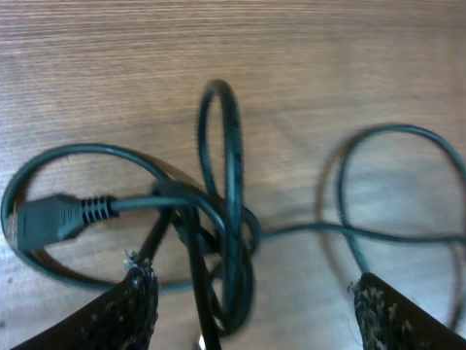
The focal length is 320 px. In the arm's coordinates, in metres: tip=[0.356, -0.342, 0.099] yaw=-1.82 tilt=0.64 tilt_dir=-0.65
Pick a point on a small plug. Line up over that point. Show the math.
Small plug: at (50, 219)
Going straight down, the gripper lands at: (247, 277)
Error right in the picture ~ -0.074 m
Error up in the picture ~ 0.019 m
Picture right, in the arm's axes = (cos(yaw), sin(yaw)) = (cos(-1.82), sin(-1.82)) = (-0.247, -0.969)
Picture up, in the arm's axes = (-sin(yaw), cos(yaw)) = (0.969, -0.247)
Move = error right * picture right + error up * picture up = -0.074 * (-0.247, -0.969) + 0.019 * (0.969, -0.247) = (0.037, 0.067) m
Target = tip + move = (0.356, -0.342) + (0.037, 0.067) = (0.393, -0.275) m
Length of the move = sqrt(0.037**2 + 0.067**2) = 0.077 m
Lined up before moving (within 0.02 m)? 0.077 >= 0.02, so no
